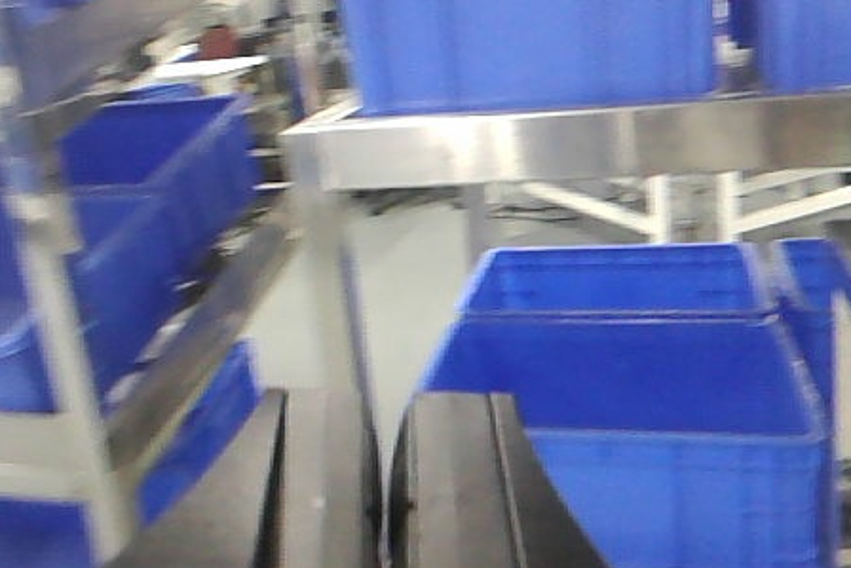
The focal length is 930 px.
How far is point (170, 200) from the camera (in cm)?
130.0
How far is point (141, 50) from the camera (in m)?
1.139
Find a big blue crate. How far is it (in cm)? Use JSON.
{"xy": [447, 33], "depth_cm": 85.6}
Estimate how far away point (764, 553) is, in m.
0.939
